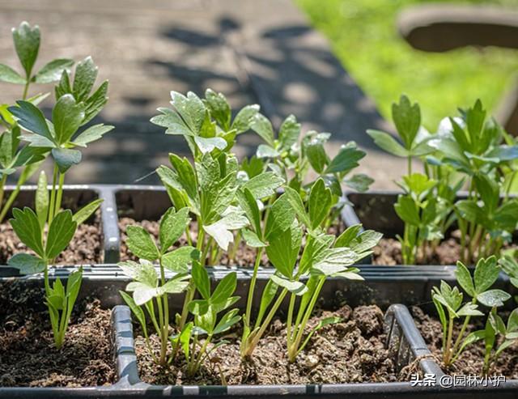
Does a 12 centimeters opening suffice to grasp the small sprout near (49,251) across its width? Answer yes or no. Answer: Yes.
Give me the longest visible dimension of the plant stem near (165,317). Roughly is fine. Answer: 5 centimeters.
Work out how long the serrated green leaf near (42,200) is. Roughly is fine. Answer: 3 centimeters.
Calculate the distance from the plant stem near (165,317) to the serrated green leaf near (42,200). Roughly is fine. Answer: 11 centimeters.
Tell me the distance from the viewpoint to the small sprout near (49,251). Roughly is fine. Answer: 61 centimeters.
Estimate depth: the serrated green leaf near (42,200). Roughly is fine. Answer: 68 centimeters.
